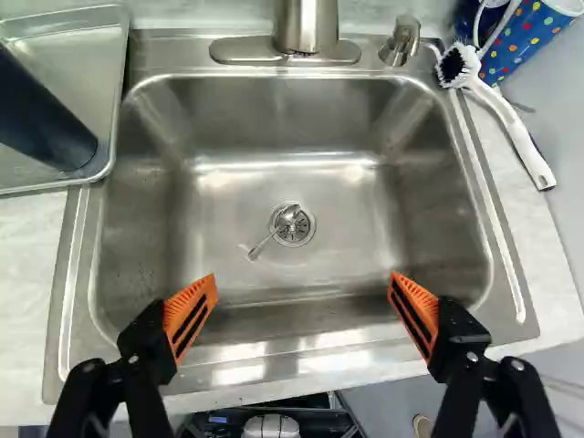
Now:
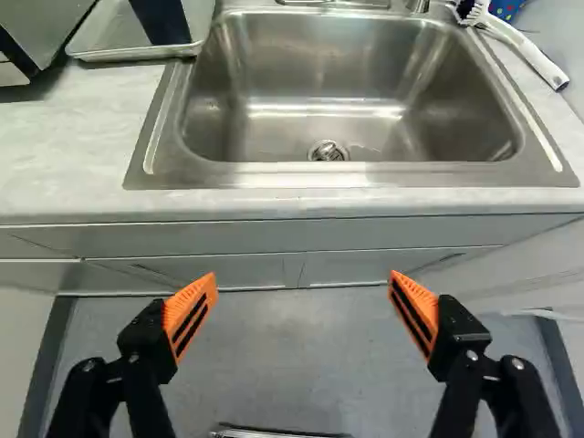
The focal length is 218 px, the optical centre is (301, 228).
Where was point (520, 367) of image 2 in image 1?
on the gripper
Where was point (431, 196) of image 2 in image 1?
[386, 373]
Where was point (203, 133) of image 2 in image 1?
[133, 265]
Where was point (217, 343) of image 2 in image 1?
hidden
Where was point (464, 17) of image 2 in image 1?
[448, 80]
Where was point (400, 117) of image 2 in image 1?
[375, 172]
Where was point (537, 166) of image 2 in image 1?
[502, 315]
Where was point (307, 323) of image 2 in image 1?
hidden
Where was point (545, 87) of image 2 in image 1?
[528, 184]
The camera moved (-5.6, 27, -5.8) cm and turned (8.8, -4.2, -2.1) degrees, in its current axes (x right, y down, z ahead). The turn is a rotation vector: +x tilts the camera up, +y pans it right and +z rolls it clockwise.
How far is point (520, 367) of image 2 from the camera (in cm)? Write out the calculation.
In image 1: it moves with the camera, so can't triangulate
Estimated depth ≈ 9.6 cm
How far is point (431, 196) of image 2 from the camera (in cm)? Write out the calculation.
In image 1: (386, 373)
Lens distortion: small
Without the rotation = (386, 373) rotated by (-8.8, 4.2, 2.1) degrees = (411, 438)
Parallax in y = 438 - 196 = 242 px
Pixels from centre = 438 - 228 = 210 px
Depth = (focal length · move down - pixels from centre · move ahead) / parallax = (218 · 27 - 210 · (-5.8)) / 242 = (5886 - (-1218)) / 242 = 7104 / 242 = 29.4 cm
